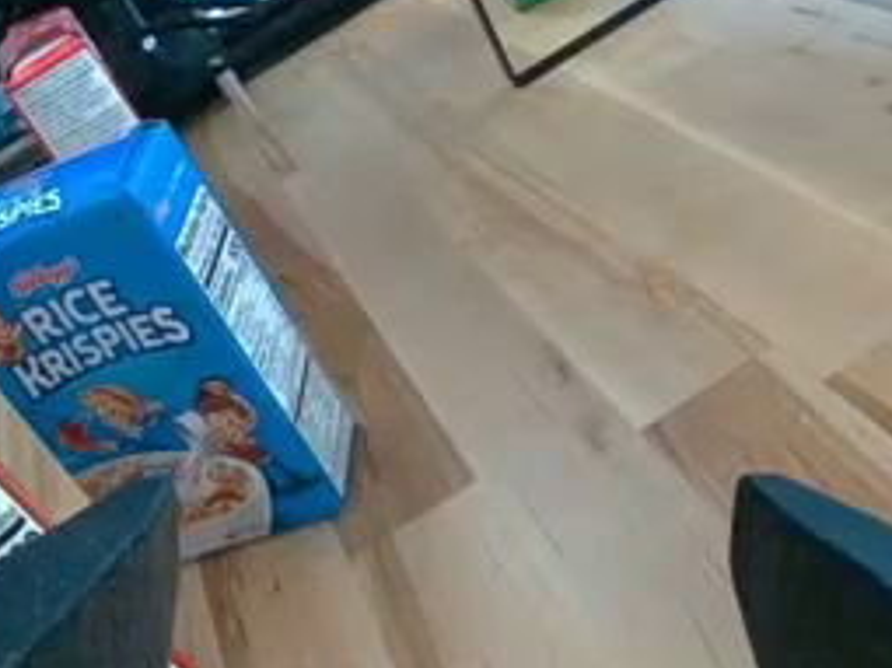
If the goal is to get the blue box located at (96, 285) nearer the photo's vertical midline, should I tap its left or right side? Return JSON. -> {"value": "left"}
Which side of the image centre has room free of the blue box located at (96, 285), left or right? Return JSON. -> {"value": "right"}
